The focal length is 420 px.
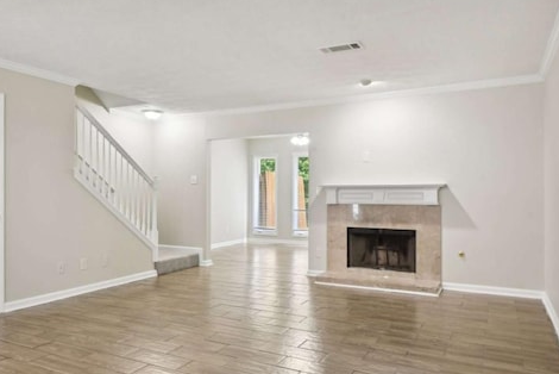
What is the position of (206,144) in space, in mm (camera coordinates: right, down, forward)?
(-1248, -714, 7252)

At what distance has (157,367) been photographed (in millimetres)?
2981

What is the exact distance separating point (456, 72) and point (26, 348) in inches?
198

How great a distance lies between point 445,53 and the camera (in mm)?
4218

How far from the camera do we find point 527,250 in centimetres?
503

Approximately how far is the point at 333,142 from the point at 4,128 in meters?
4.08

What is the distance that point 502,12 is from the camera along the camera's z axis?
3.30m

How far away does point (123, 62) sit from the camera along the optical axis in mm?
4537

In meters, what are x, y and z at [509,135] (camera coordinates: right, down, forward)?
(2.78, -0.62, 5.16)

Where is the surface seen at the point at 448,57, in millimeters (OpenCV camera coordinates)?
(1725, -1309, 4363)

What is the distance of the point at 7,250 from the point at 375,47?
4.29 m

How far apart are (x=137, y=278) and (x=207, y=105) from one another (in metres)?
2.81

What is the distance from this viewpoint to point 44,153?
191 inches

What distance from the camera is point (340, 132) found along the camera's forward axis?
20.3ft

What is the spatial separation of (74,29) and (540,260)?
5450 mm

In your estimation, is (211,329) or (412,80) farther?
(412,80)

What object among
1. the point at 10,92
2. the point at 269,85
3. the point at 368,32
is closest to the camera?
the point at 368,32

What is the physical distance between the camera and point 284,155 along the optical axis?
1033 centimetres

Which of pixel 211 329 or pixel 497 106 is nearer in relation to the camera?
pixel 211 329

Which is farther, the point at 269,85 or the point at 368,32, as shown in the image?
the point at 269,85

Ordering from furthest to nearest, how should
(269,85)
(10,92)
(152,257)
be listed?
(152,257) > (269,85) > (10,92)

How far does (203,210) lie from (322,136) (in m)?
2.44

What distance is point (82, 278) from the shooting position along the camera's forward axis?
528 centimetres
